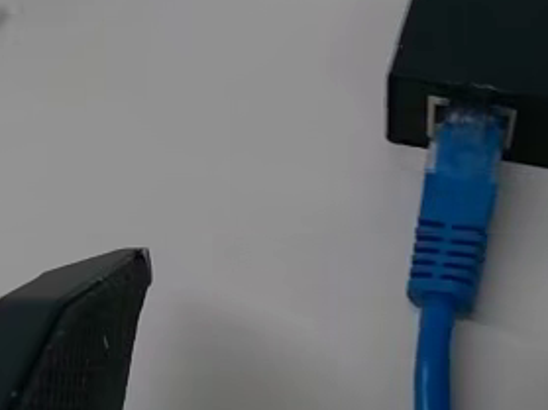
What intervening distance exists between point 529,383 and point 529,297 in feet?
0.049

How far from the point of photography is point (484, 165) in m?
0.122

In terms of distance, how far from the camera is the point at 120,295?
0.300 feet

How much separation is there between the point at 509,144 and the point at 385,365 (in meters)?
0.045

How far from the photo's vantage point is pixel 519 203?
0.429 ft

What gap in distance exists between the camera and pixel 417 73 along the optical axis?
12.6 cm

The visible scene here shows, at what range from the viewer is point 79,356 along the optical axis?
76 mm

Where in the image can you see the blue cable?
[435, 375]

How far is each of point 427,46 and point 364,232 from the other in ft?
0.109

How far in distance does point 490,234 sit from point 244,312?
1.69 inches

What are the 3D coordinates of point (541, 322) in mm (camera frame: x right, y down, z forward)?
(42, 18, 118)

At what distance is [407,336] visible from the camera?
12.0 cm

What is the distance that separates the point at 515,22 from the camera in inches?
5.06

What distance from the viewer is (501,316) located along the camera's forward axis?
0.391 feet

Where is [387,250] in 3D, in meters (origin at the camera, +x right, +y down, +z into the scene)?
(0.019, 0.008, 0.130)
